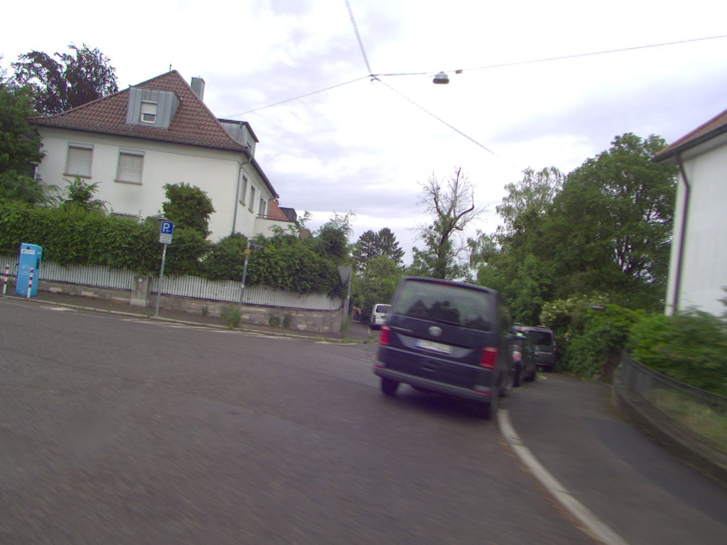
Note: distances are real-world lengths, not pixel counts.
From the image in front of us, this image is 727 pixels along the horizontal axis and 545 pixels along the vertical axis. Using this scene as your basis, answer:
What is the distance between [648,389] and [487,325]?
357cm

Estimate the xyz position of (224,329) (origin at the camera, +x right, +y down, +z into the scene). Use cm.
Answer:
(-446, 173, 1411)

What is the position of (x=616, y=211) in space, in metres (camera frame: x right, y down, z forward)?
(11.33, -2.64, 20.60)

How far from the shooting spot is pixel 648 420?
6.91 metres

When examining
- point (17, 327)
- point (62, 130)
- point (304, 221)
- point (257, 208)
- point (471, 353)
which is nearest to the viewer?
point (471, 353)

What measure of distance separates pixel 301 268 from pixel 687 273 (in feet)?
43.0

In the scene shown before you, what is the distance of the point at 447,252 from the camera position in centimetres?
3869

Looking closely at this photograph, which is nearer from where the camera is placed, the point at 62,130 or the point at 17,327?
the point at 17,327

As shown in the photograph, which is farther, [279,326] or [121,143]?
[121,143]

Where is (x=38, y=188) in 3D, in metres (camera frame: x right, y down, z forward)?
(-14.64, -3.65, 19.79)

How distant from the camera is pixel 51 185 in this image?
63.3 feet

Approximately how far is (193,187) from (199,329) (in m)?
8.13

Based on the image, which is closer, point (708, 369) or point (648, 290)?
point (708, 369)

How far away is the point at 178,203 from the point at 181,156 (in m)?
5.08

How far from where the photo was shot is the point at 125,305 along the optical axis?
16.2 meters

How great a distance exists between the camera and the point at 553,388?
12.3 metres

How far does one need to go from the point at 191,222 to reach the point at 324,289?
20.5 ft

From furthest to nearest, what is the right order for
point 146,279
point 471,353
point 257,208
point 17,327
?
point 257,208 → point 146,279 → point 17,327 → point 471,353

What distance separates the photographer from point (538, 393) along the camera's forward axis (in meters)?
10.5

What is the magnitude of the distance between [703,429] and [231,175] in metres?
21.2

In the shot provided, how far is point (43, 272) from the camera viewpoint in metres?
17.5

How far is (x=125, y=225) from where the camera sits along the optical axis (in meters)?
17.2

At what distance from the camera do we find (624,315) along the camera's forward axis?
54.6 feet
